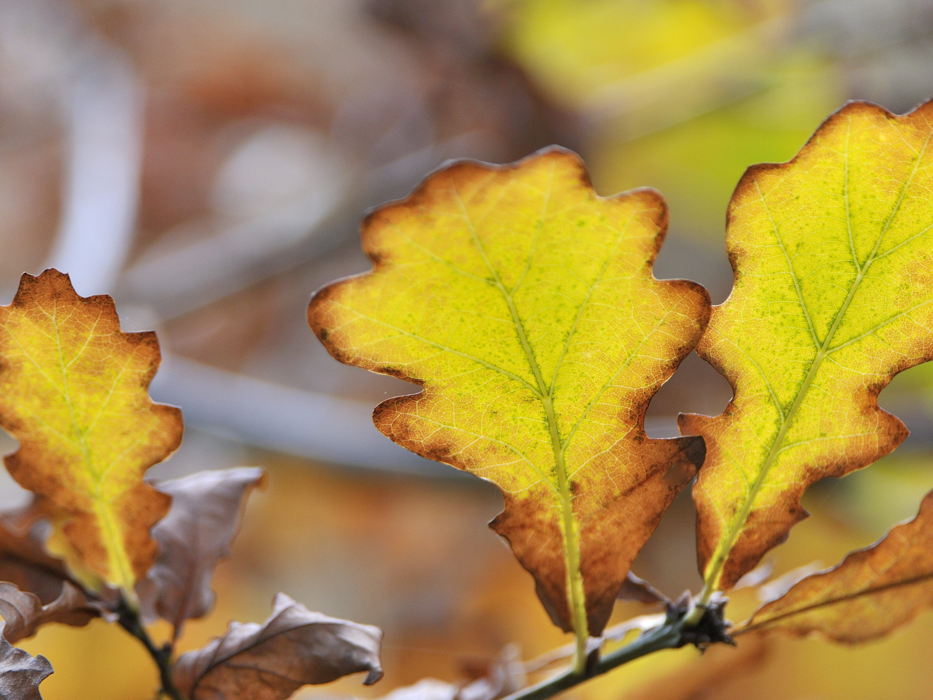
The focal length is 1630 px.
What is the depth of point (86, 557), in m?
0.268
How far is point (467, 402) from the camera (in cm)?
24.5
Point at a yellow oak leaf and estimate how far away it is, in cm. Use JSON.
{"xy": [528, 358], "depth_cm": 24.3}
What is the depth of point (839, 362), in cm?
24.6
